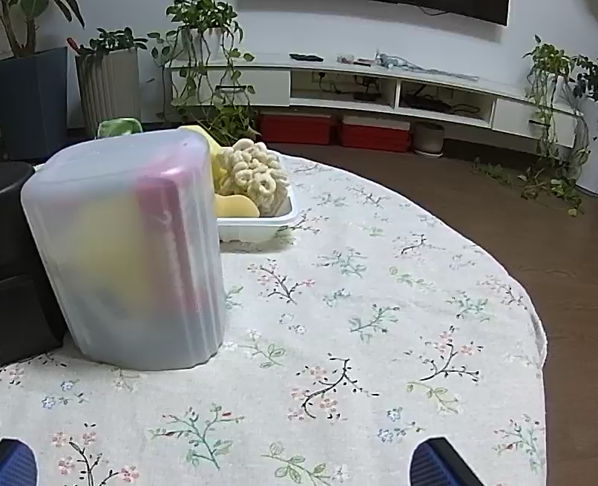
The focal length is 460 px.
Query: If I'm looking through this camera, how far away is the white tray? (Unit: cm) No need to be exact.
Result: I'd estimate 38 centimetres.
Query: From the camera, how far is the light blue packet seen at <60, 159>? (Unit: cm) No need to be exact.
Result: The camera can't see the light blue packet from here.
